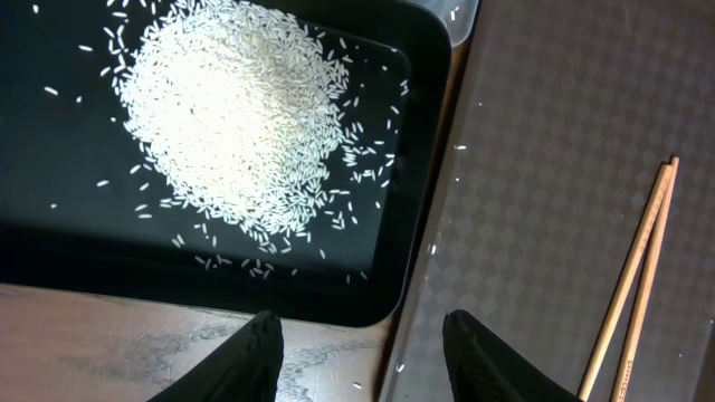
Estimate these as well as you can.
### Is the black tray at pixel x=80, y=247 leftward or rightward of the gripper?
left

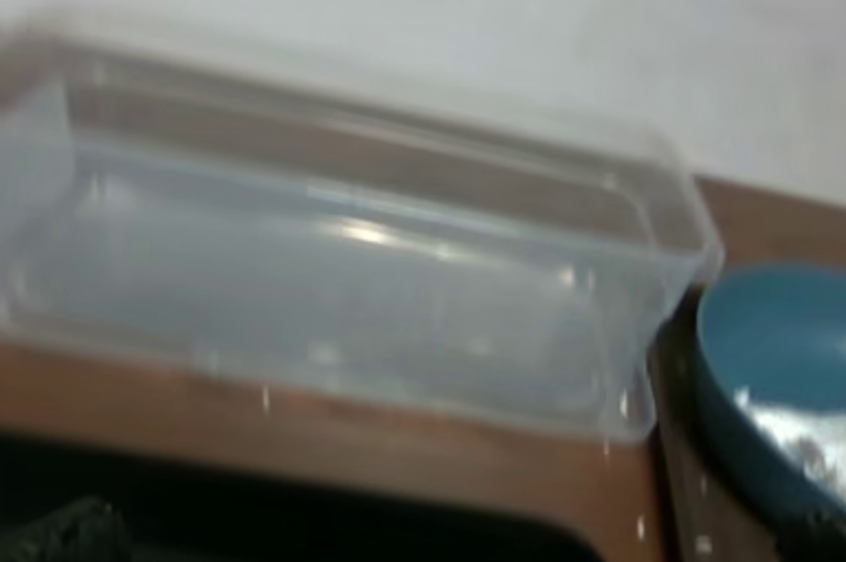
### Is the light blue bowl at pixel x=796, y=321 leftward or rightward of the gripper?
right

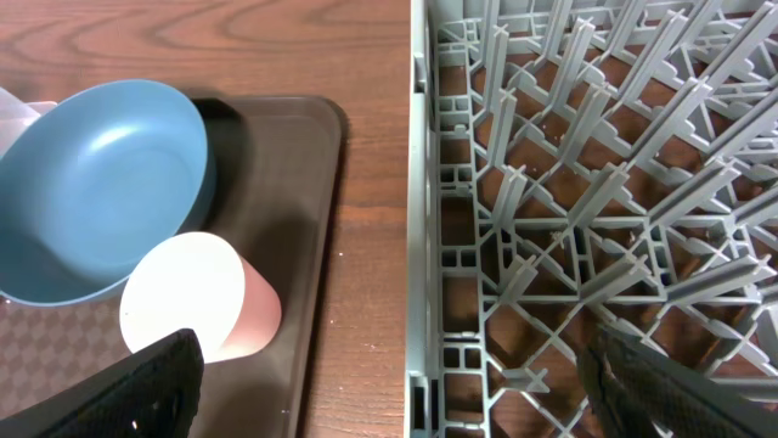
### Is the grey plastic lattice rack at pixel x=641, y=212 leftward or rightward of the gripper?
right

